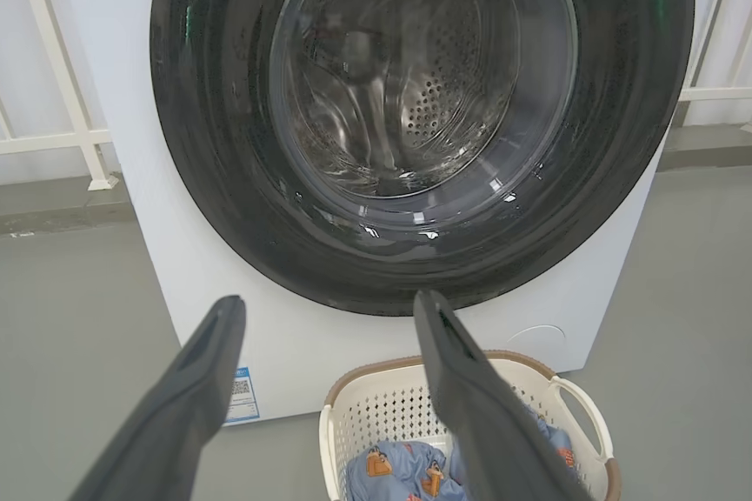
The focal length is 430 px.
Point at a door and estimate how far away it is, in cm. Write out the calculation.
Location: (204, 145)
Opposite edges: (161, 121), (669, 121)
Span in pixels = 669 - 161 = 508 px
True span ~ 47.2 cm
Depth = focal length * true span / span in pixels = 430 * 47.2 / 508 = 40.0 cm
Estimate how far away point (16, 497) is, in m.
0.538
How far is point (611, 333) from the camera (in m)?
0.740
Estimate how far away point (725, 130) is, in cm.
146.1
